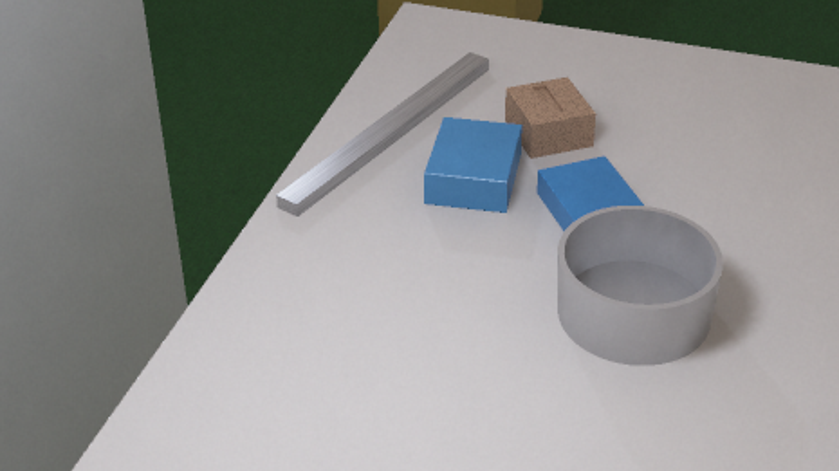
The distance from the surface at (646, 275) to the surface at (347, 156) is 10.9 inches.
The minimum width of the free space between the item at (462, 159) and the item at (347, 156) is 1.5 inches.
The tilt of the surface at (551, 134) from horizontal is 90 degrees.
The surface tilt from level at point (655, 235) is 88 degrees.
